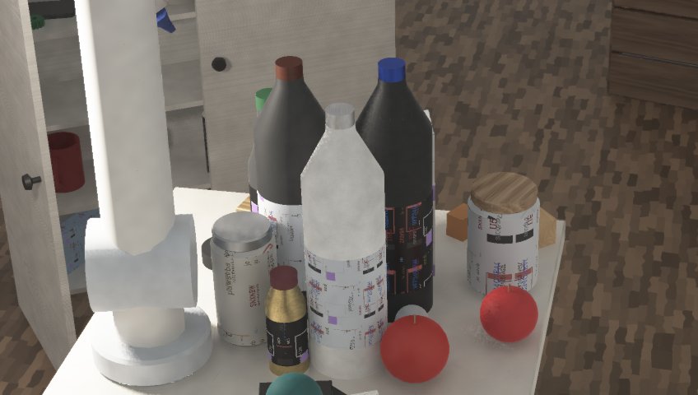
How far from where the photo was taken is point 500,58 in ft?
12.983

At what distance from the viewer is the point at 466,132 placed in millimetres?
3609

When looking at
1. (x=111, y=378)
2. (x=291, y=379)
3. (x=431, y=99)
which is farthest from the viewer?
(x=431, y=99)

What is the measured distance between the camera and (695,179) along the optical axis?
3386 mm

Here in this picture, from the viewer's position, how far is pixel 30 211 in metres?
2.677

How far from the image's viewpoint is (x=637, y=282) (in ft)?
9.983

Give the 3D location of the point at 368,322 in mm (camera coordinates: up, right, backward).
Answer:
(-136, 21, -1679)

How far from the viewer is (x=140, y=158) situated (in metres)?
1.605

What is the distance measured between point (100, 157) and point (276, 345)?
0.283m

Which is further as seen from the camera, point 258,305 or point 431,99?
point 431,99

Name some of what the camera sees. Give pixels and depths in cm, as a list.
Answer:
- jar [503, 232]: 178.7 cm

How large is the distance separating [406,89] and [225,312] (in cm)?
32.4

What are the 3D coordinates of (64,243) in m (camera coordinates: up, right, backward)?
(-0.092, -0.564, -3.078)

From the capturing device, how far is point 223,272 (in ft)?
5.642

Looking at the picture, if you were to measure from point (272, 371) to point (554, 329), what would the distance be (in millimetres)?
1280

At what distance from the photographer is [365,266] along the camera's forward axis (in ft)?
5.387

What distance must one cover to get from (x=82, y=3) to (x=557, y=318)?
161.1cm

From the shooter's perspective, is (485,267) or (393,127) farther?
(485,267)
